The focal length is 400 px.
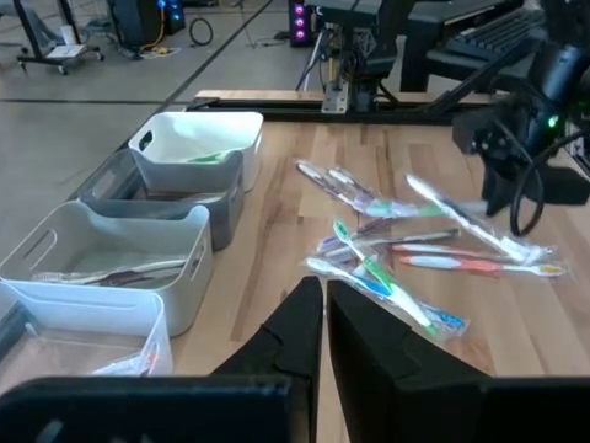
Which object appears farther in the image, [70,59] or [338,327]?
[70,59]

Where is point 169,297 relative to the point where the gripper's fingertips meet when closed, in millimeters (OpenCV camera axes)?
(-126, 50, 259)

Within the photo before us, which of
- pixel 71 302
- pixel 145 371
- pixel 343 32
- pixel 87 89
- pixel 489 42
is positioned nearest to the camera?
pixel 145 371

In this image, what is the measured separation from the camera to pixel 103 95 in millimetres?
3381

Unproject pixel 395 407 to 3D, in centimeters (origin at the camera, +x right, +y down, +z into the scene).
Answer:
(1.5, 2.8, 5.9)

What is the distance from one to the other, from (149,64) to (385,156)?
3965mm

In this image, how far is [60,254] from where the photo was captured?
0.469m

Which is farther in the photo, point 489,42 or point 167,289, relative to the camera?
point 489,42

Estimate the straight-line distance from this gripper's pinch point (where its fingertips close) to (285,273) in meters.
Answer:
0.376

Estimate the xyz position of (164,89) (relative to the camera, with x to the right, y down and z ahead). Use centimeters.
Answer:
(-113.9, -114.7, 343.9)

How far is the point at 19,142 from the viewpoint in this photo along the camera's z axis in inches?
108.16

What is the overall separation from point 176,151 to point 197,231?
29.2 cm

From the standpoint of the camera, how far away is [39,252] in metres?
0.440

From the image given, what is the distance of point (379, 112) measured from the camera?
2.628 feet

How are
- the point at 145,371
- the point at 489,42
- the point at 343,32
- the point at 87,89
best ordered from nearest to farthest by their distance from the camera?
1. the point at 145,371
2. the point at 343,32
3. the point at 489,42
4. the point at 87,89

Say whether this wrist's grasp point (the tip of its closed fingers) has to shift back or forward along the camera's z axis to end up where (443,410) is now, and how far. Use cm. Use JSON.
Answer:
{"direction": "back", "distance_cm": 6.5}

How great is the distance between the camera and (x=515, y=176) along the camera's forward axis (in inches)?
17.51

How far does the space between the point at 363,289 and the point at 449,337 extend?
102 millimetres

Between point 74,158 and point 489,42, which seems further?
point 74,158

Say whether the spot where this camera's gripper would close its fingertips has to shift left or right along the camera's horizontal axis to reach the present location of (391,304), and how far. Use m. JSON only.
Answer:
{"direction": "right", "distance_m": 0.098}

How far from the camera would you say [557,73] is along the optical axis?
38.7cm

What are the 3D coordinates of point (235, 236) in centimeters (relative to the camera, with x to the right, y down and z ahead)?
(-8.1, 2.1, 53.8)

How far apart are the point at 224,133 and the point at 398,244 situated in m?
0.362

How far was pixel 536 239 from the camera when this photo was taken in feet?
1.705

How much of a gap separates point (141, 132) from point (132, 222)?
0.768 feet

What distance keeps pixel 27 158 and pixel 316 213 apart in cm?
271.4

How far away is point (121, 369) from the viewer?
0.377 meters
